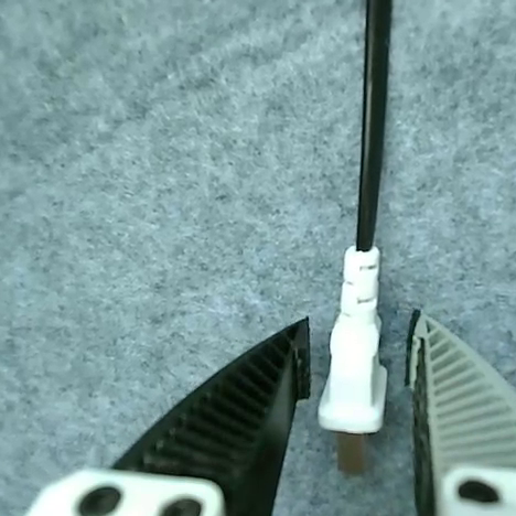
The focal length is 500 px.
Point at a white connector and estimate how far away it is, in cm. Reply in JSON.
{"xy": [351, 407], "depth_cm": 13.9}
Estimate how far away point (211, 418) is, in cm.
9.8
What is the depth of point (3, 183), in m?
0.162
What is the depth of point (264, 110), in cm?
14.6
